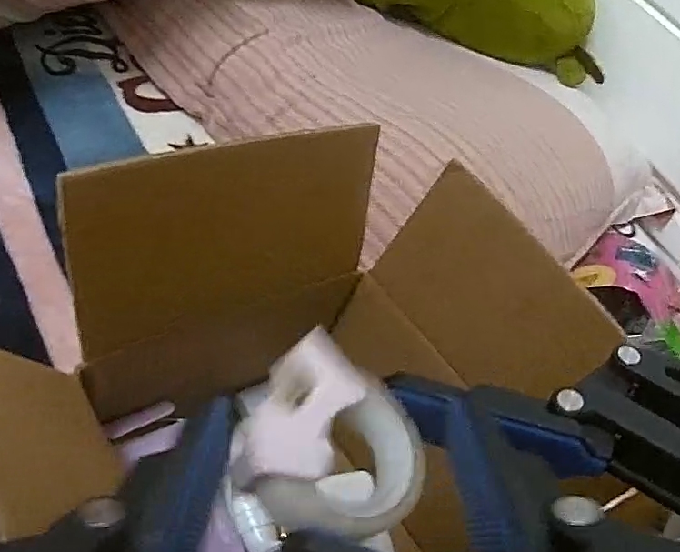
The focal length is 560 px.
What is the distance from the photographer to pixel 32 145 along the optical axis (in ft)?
1.195

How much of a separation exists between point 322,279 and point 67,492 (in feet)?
0.481

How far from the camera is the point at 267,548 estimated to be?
0.233 meters

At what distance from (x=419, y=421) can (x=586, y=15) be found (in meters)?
0.561

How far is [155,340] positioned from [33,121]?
29.1 cm

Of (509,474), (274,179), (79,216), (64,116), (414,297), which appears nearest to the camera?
(509,474)

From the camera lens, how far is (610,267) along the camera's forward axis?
1.405 ft

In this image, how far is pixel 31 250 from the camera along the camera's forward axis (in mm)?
310

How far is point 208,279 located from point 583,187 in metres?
0.364

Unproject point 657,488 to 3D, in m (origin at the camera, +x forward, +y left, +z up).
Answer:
(0.116, -0.079, -0.054)

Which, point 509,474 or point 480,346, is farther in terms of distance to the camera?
point 480,346

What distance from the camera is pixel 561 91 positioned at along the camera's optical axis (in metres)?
0.523

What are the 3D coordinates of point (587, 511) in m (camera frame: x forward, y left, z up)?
(0.075, -0.038, -0.037)

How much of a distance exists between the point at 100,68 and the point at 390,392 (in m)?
0.448

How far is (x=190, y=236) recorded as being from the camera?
0.181 metres

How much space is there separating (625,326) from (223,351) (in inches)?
14.11

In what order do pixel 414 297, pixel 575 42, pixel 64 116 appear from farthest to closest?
1. pixel 575 42
2. pixel 64 116
3. pixel 414 297

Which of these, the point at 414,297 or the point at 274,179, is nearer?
the point at 274,179

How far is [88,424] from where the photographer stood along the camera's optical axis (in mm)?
157

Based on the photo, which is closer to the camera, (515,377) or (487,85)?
(515,377)

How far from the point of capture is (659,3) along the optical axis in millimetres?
518

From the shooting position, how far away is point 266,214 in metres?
0.200

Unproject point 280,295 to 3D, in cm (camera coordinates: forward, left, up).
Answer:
(22.9, 2.4, -0.8)
